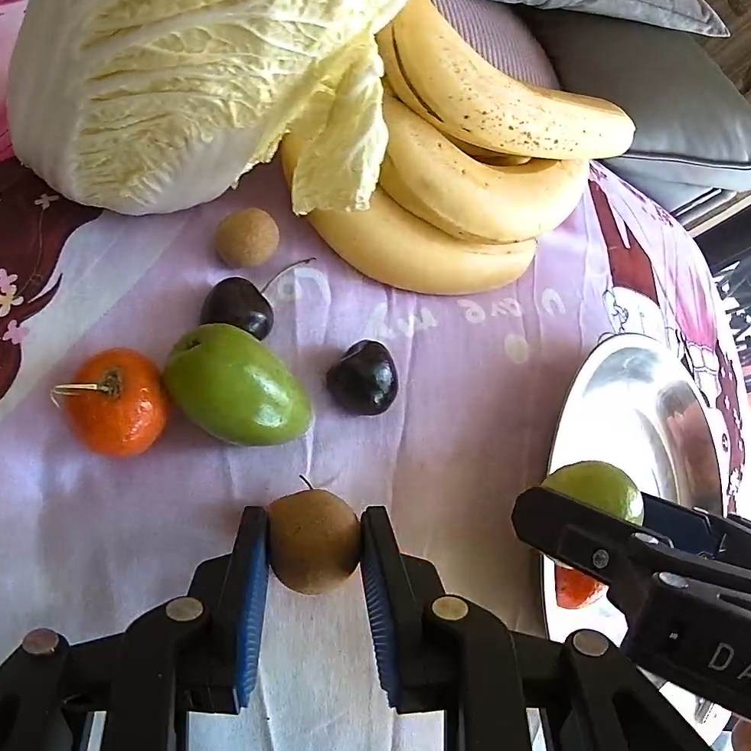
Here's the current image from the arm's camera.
Grasp planning: width of the tan longan @ (245, 236)? In metres, please.
0.027 m
What distance separates the tan longan @ (245, 236) from the small brown round fruit @ (314, 543)?
1: 0.122 m 2: 0.059 m
1
How far are the mandarin @ (117, 401) and the napa cabbage @ (205, 36) from each other?
1: 0.210 m 2: 0.056 m 3: 0.108 m
3
